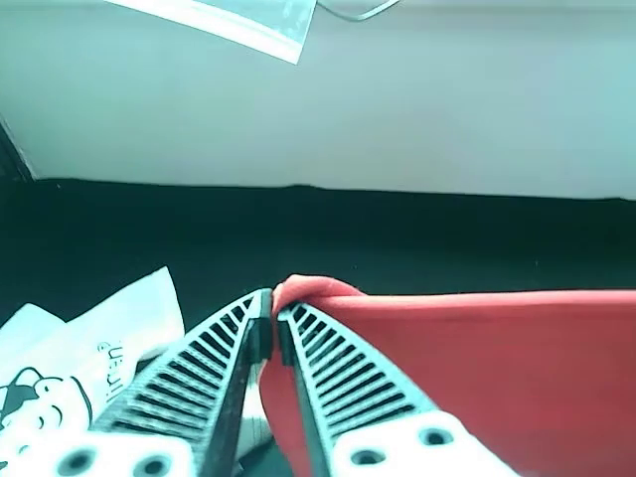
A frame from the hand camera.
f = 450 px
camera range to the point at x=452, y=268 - 51.0 centimeters.
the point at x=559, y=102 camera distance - 49.8 centimeters.
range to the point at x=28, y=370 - 43.0 centimeters.
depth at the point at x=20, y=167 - 65.5 centimeters.
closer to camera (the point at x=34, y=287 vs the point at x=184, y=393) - The point at x=184, y=393.
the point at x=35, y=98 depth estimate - 58.4 centimeters.
